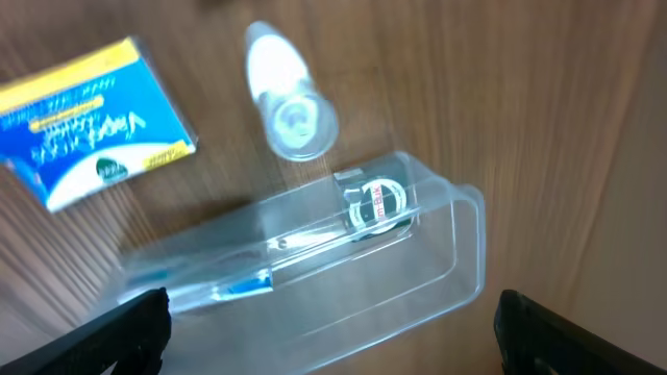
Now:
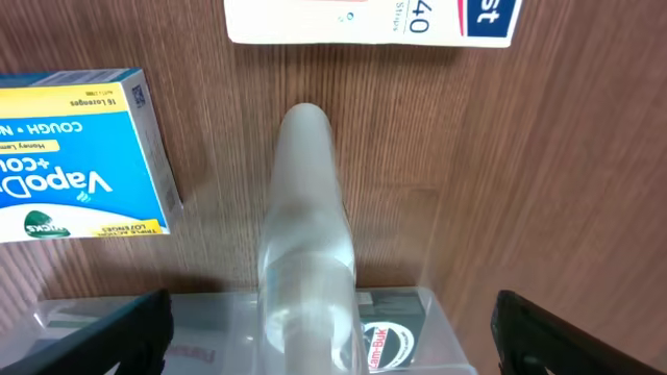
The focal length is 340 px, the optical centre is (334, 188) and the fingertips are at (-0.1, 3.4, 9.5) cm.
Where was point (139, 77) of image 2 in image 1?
[138, 39]
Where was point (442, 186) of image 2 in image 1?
[377, 62]
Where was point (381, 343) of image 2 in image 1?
[380, 200]
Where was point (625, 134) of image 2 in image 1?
out of view
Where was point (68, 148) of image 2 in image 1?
[109, 100]
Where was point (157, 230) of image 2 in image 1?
[185, 151]
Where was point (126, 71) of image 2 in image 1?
[128, 36]
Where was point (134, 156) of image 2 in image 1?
[154, 92]
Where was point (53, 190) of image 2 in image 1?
[108, 137]
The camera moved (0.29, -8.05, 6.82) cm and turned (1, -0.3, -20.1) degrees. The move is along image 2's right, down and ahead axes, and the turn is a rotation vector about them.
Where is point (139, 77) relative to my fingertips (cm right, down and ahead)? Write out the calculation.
In image 1: (138, 39)
Lens distortion: small
With the camera's turn undone = (138, 39) rotated by (-1, 0.3, 20.1) degrees = (203, -11)
Parallax in y = -11 - 77 = -88 px
Pixels from centre = -11 - 188 = -199 px
Depth = (focal length * move down - pixels from centre * move ahead) / parallax = (340 * (-8.05) - (-199) * 6.82) / (-88) = (-2737 - (-1357.18)) / (-88) = -1379.82 / (-88) = 15.7 cm
Right of the camera = (x - centre x) * depth / focal length = (139 - 334) * 15.7 / 340 = -9.0 cm
Down from the camera = (y - centre y) * depth / focal length = (77 - 188) * 15.7 / 340 = -5.1 cm
Offset = (right, down, depth) - fingertips = (-9.0, -5.1, 15.7) - (-0.1, 3.4, 9.5) = (-8.9, -8.5, 6.2) cm
Between the fingers? no
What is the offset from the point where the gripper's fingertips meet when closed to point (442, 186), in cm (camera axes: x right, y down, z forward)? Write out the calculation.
In image 1: (377, 62)
Lens distortion: small
With the camera's turn undone = (377, 62) rotated by (-1, 0.3, 20.1) degrees = (418, 91)
Parallax in y = 91 - 186 = -95 px
Pixels from centre = 91 - 188 = -97 px
Depth = (focal length * move down - pixels from centre * move ahead) / parallax = (340 * (-8.05) - (-97) * 6.82) / (-95) = (-2737 - (-661.54)) / (-95) = -2075.46 / (-95) = 21.8 cm
Right of the camera = (x - centre x) * depth / focal length = (442 - 334) * 21.8 / 340 = 6.9 cm
Down from the camera = (y - centre y) * depth / focal length = (186 - 188) * 21.8 / 340 = -0.1 cm
Offset = (right, down, depth) - fingertips = (6.9, -0.1, 21.8) - (-0.1, 3.4, 9.5) = (7.0, -3.5, 12.3) cm
Between the fingers? no
